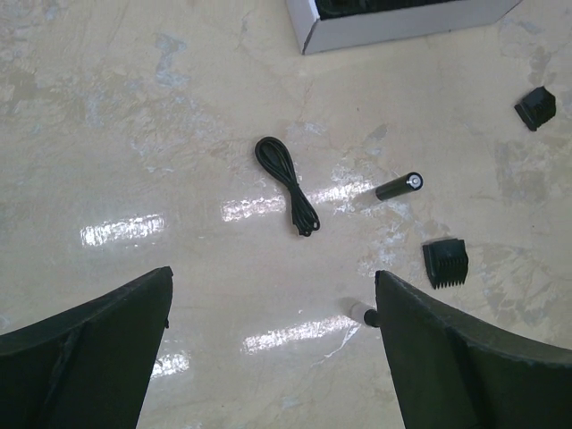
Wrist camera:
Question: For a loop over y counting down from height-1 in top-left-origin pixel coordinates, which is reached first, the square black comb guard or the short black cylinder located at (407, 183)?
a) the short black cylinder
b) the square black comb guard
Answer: b) the square black comb guard

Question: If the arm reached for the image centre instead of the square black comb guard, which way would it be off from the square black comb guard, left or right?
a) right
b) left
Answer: b) left

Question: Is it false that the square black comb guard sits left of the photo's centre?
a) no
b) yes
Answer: b) yes

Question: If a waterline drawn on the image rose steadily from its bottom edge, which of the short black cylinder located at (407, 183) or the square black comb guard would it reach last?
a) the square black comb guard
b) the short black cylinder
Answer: b) the short black cylinder

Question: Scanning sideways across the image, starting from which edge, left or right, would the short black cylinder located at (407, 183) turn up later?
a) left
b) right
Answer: a) left

